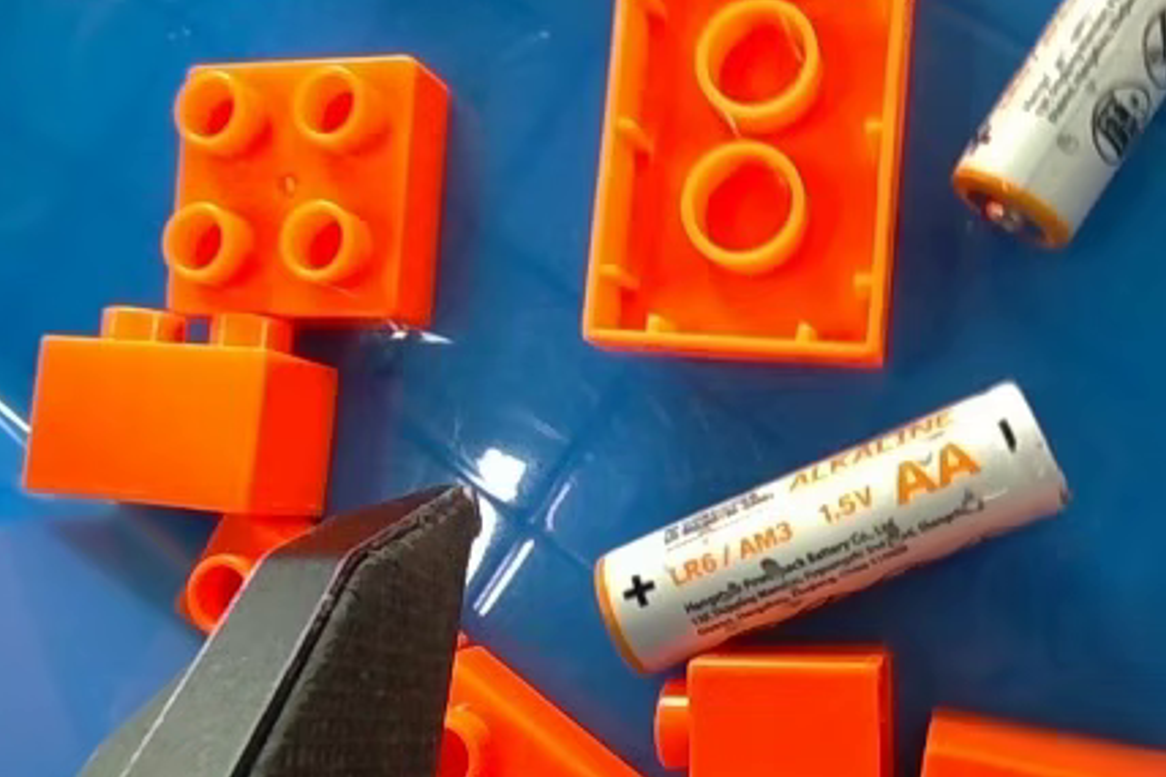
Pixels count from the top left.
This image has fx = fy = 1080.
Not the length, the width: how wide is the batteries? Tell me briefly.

0.6 inches, roughly.

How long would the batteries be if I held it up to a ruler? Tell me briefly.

It's 2.0 inches long.

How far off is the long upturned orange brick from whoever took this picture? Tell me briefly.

About 4.7 inches.

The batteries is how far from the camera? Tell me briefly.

Around 4.5 inches.

